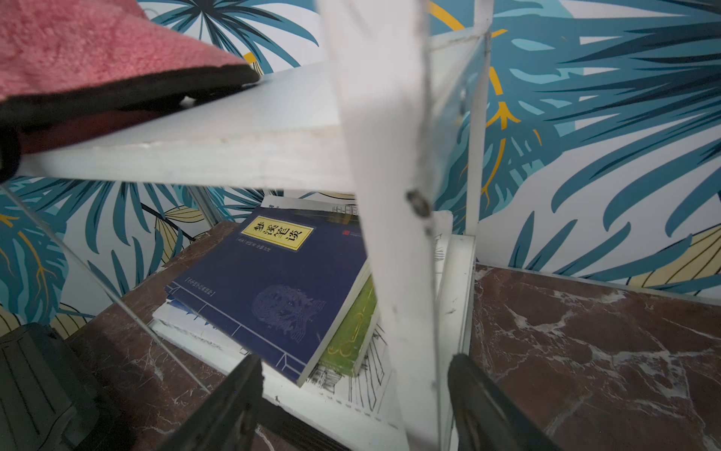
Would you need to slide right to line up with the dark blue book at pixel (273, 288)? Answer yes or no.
No.
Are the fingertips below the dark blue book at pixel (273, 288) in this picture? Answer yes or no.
Yes.
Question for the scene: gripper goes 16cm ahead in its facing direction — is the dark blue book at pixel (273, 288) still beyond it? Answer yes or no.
No.
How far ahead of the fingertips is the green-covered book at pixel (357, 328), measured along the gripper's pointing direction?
I'd say 2.7in.
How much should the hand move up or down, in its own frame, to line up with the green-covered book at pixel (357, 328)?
You'd move 2.3in down.
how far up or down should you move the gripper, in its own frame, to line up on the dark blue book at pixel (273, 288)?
Move 2.2in down.
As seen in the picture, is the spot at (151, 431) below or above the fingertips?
In the picture, the spot at (151, 431) is below the fingertips.
